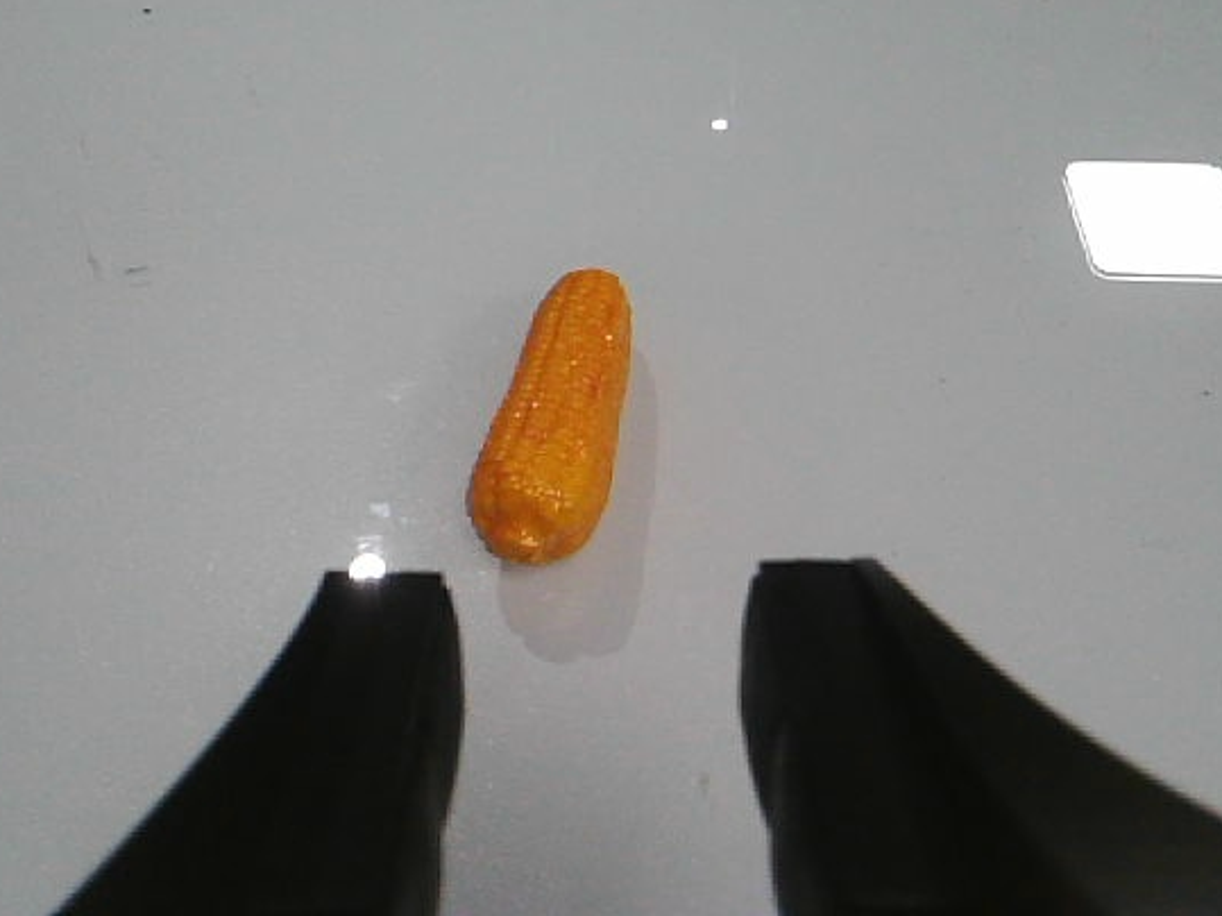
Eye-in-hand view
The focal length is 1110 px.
Question: Jaw opening for the corn? (in meters)
Answer: Roughly 0.042 meters.

Question: What depth does the camera see the corn at? (in meters)
Answer: It's about 0.371 meters away.

